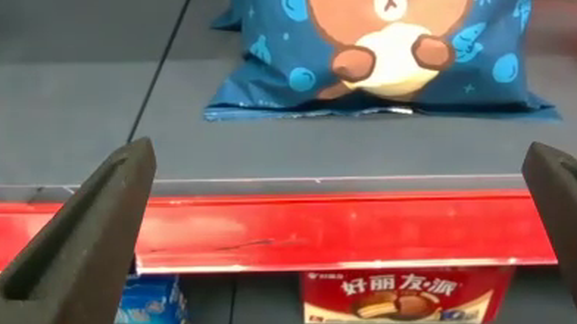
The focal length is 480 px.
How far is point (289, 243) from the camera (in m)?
0.253
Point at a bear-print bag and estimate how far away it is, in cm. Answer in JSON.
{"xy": [384, 2], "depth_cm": 24.9}
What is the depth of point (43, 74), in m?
0.344
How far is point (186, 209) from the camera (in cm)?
24.8
